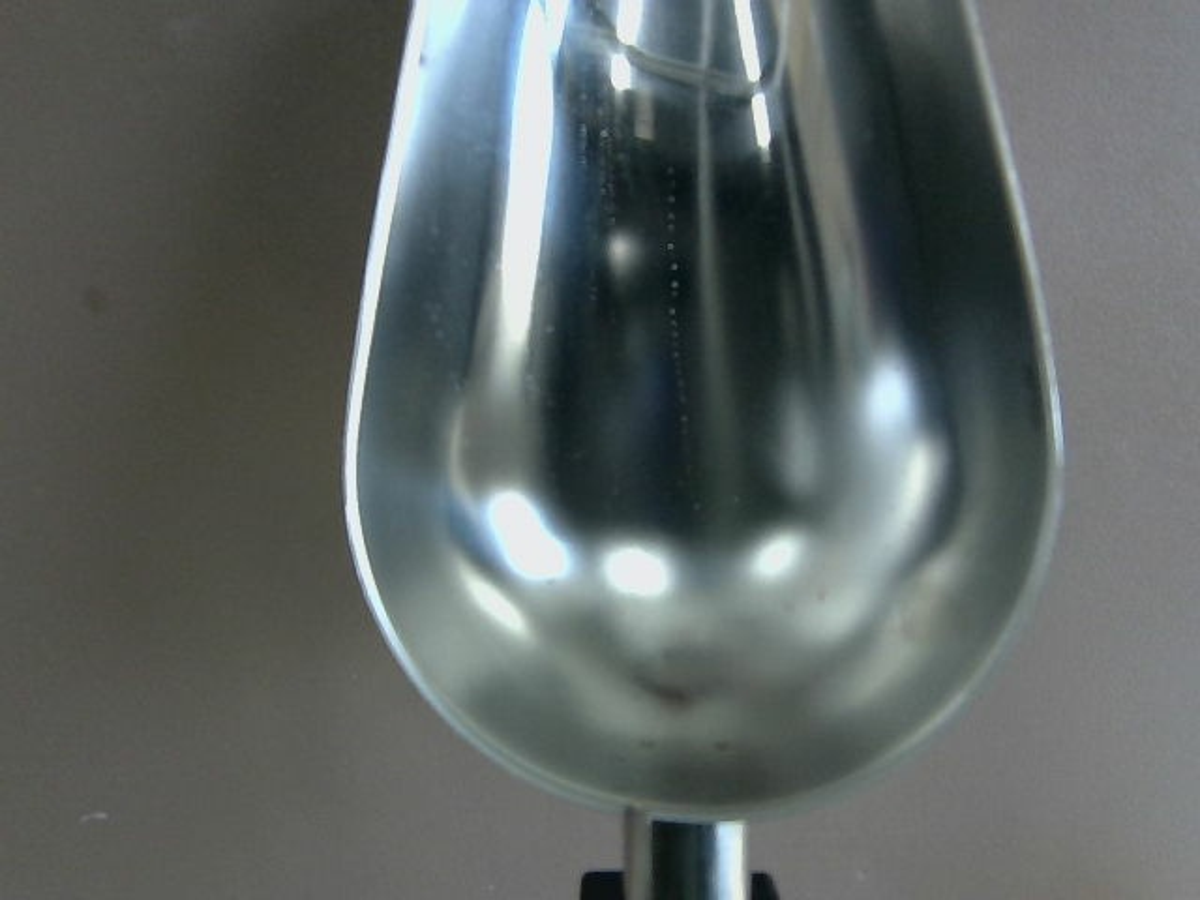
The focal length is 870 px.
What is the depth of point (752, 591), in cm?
13.9
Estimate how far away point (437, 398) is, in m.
0.141
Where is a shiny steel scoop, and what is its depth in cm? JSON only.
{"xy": [705, 450], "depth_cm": 14.5}
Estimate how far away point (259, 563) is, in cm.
18.5
